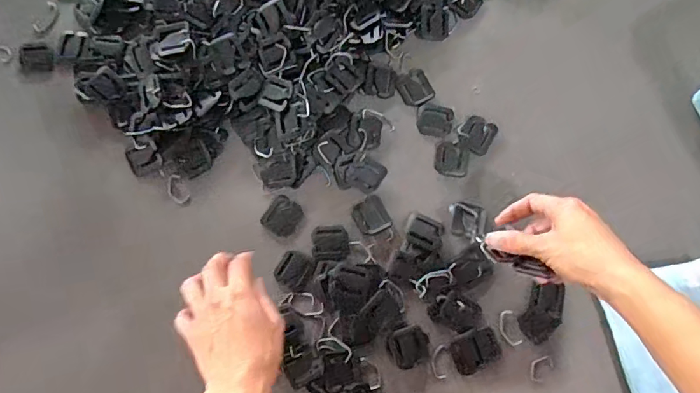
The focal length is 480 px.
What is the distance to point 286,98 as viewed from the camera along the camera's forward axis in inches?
20.10

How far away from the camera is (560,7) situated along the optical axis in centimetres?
55.9

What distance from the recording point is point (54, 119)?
555mm

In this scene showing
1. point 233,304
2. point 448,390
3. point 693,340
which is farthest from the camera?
point 448,390

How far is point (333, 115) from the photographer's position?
52.3 centimetres

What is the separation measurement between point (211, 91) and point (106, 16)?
165 mm

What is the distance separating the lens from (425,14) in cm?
54.8

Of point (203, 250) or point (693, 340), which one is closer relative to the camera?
point (693, 340)

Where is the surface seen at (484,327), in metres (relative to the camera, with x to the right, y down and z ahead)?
(0.138, 0.135, 0.490)

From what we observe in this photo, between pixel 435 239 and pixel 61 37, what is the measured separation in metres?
0.48

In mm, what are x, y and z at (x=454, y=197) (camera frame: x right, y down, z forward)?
(111, 1, 511)

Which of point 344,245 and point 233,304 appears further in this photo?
point 344,245

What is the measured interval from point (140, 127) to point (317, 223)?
0.22 m

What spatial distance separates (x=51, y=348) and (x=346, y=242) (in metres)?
0.33

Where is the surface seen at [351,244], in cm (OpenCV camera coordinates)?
(0.2, 5.1, 50.5)

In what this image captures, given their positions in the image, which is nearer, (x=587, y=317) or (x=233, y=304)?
(x=233, y=304)

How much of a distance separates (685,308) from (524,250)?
12.1 cm

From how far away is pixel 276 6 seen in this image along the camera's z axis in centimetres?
52.2

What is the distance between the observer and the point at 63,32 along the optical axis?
1.819ft

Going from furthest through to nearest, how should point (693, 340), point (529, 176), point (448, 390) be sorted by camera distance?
point (529, 176) > point (448, 390) > point (693, 340)

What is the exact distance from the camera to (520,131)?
539 millimetres

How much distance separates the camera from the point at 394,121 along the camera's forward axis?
1.750 feet

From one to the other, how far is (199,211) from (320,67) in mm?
204
